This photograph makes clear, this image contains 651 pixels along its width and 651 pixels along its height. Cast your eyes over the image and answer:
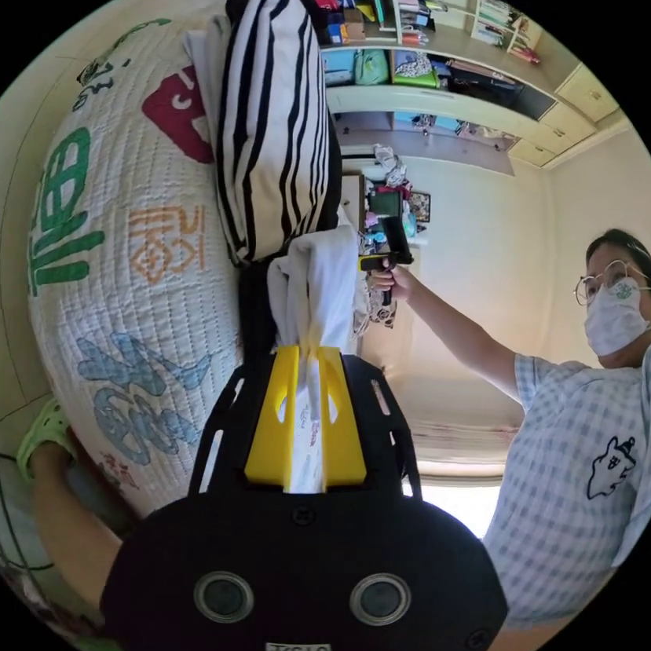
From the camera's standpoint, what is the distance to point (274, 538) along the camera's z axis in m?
0.036

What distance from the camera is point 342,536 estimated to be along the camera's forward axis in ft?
0.123

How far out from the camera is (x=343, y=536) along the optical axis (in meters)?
0.038

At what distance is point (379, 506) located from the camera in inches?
1.76

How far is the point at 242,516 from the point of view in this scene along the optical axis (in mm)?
40

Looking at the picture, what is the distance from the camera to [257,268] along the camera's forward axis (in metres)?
0.190

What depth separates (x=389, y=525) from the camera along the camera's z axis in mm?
40
